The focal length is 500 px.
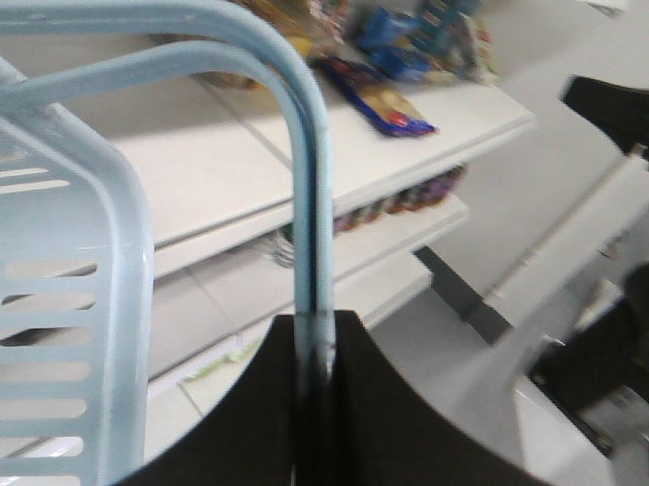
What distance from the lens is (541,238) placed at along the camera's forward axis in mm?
1487

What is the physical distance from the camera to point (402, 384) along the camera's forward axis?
0.086m

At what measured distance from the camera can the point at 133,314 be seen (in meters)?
0.268

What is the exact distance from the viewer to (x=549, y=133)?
4.586ft

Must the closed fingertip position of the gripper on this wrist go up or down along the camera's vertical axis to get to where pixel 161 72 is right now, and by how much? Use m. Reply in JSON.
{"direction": "up", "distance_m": 0.074}

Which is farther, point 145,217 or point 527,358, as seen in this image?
point 527,358

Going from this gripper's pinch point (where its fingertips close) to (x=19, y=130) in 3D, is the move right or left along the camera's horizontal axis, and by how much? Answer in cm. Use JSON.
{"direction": "left", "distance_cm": 11.8}

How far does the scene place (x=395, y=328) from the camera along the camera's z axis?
1544 mm

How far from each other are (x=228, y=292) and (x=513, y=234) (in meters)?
1.035

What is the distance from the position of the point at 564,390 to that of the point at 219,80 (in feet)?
1.783

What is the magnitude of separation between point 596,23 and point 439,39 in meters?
0.403

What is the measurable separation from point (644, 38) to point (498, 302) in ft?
2.766

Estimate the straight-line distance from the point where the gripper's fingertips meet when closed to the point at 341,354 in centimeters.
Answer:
2.6

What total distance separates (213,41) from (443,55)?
48.79 inches

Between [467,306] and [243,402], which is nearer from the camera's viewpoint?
[243,402]

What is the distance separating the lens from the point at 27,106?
0.625 feet

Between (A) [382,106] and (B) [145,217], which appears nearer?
(B) [145,217]

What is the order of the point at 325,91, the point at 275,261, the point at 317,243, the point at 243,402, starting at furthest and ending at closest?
the point at 275,261
the point at 325,91
the point at 317,243
the point at 243,402

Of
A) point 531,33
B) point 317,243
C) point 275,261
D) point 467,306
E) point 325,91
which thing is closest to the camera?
point 317,243

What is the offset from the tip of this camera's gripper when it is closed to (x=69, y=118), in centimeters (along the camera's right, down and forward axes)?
(-10.5, -7.4, 9.5)

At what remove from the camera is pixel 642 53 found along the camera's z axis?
1206mm

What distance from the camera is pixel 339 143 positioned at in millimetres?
717

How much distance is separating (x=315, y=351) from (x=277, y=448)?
0.113 feet

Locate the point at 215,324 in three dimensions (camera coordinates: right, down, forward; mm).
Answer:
(-152, 162, 778)

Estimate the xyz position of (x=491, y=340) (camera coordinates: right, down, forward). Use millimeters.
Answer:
(594, 401, 1675)

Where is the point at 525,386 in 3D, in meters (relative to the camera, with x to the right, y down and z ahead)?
(0.210, 0.163, 0.496)

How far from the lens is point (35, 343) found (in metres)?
0.258
